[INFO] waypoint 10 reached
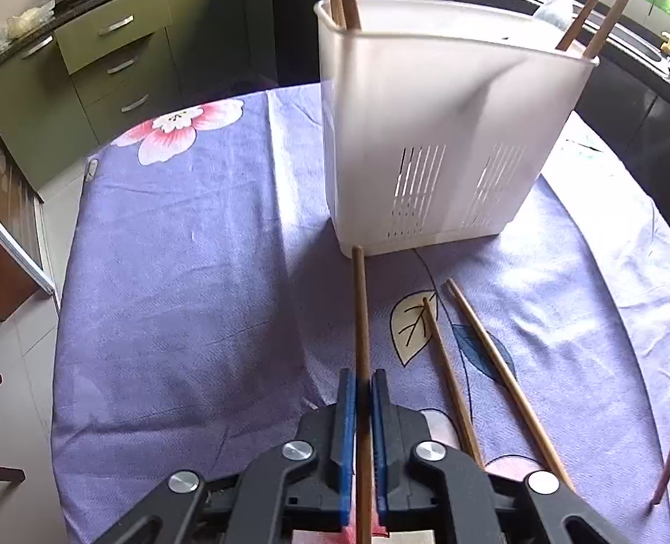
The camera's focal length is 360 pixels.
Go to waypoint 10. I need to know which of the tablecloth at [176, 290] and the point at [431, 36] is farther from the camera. The tablecloth at [176, 290]
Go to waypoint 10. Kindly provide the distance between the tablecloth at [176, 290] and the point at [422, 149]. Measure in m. Approx. 0.182 metres
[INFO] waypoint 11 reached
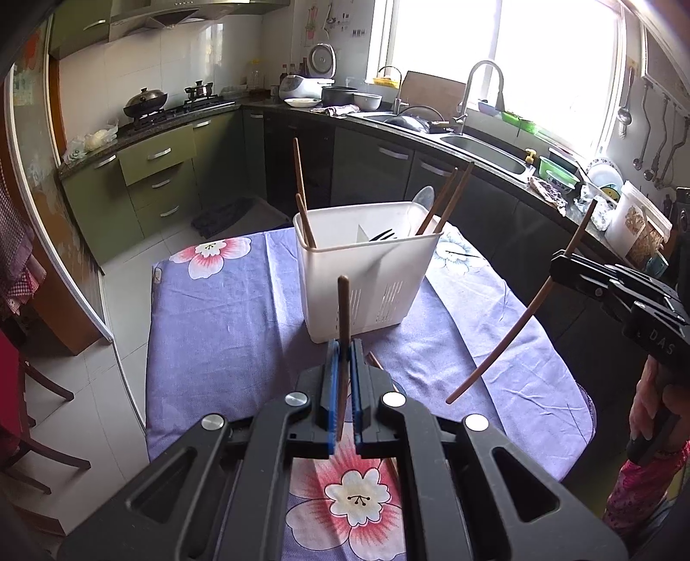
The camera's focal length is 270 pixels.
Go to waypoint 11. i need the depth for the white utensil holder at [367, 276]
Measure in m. Approx. 0.257 metres
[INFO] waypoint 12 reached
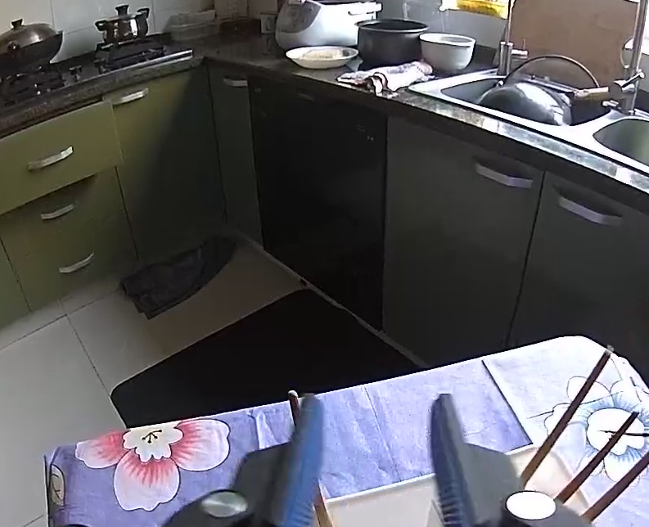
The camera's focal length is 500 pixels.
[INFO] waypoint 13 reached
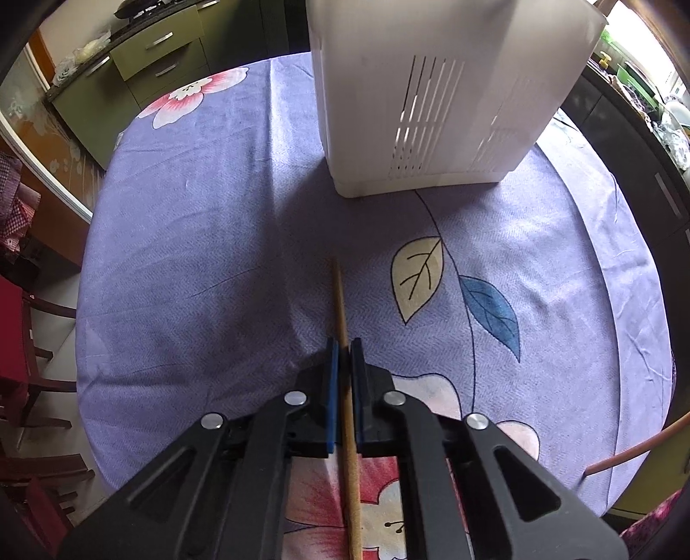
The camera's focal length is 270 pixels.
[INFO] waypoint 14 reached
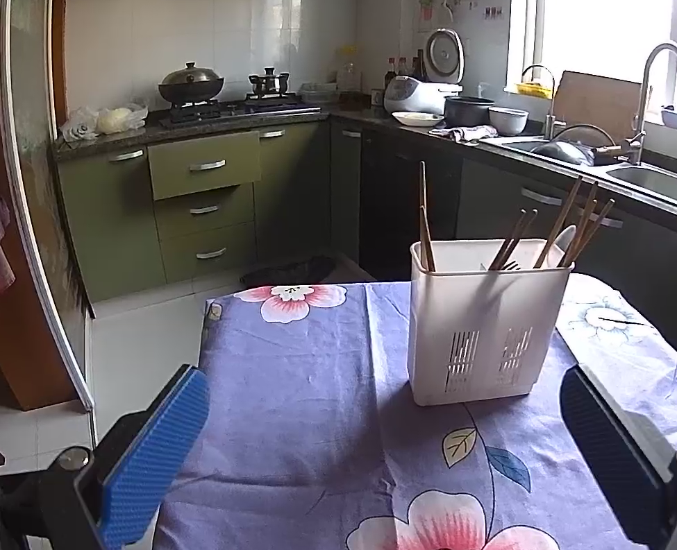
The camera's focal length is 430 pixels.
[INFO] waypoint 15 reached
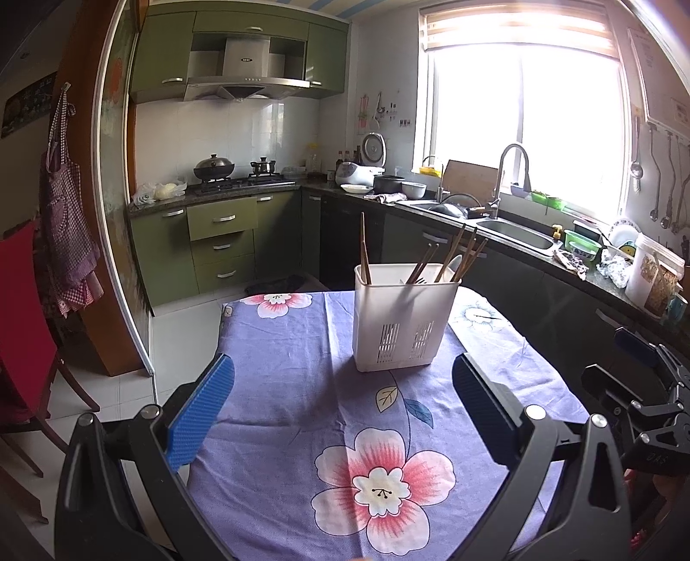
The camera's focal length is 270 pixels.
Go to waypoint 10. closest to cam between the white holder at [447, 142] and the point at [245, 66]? The white holder at [447, 142]
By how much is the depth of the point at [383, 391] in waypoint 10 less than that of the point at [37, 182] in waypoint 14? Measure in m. 1.098 metres
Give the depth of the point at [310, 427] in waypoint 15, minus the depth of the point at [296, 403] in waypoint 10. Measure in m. 0.108 metres
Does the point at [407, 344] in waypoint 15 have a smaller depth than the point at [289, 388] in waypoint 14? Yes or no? Yes
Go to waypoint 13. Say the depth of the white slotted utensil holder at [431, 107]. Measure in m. Approx. 0.094 metres
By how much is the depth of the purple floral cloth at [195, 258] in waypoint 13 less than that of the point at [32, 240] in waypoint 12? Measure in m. 1.358 metres
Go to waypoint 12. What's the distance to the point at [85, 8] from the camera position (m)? Approx. 1.721 metres
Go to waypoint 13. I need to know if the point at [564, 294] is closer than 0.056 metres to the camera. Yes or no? No
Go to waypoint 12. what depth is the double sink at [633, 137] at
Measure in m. Approx. 0.984 metres
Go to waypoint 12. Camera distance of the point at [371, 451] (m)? Approx. 0.430 metres
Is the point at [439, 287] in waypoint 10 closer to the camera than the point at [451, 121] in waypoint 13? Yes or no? No
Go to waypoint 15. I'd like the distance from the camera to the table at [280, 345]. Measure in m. Approx. 0.444 metres
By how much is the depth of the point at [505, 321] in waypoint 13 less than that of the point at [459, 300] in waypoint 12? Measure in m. 1.020 metres
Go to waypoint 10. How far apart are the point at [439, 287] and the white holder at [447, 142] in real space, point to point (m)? Approx. 0.101 metres
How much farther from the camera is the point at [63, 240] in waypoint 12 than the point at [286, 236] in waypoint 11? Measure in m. 1.111 metres
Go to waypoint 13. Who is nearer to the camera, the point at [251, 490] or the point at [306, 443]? The point at [251, 490]
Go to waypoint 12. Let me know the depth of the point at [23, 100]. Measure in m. Approx. 1.403 metres
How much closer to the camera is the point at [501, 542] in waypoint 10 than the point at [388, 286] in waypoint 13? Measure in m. 0.094 metres
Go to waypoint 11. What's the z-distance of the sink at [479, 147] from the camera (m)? Approx. 0.991 metres
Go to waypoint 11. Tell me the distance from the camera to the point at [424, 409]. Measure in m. Approx. 0.072 metres
